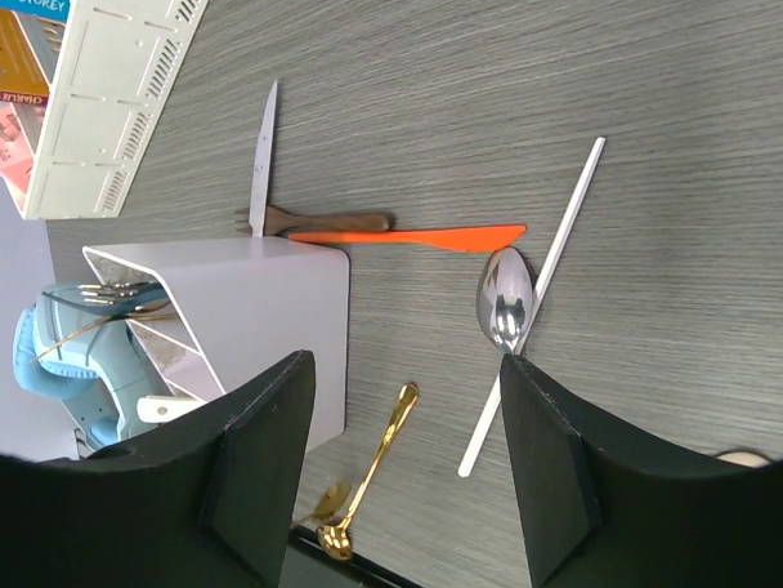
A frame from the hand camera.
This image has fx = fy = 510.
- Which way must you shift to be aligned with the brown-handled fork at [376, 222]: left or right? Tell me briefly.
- I'm going with left.
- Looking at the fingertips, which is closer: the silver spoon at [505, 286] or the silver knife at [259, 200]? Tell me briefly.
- Looks like the silver spoon.
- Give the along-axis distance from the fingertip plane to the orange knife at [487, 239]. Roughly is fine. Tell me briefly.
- Roughly 124 millimetres.
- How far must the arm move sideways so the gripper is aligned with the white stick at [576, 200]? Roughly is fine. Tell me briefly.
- I'd say 81 millimetres right.
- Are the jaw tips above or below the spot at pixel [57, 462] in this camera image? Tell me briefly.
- In the camera image, the jaw tips are above the spot at pixel [57, 462].
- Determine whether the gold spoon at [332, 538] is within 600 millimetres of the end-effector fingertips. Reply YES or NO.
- YES
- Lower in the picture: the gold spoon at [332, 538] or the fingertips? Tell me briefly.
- In the picture, the gold spoon at [332, 538] appears lower than the fingertips.
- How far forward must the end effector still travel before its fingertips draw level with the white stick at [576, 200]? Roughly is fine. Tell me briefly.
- That'd be 113 millimetres.
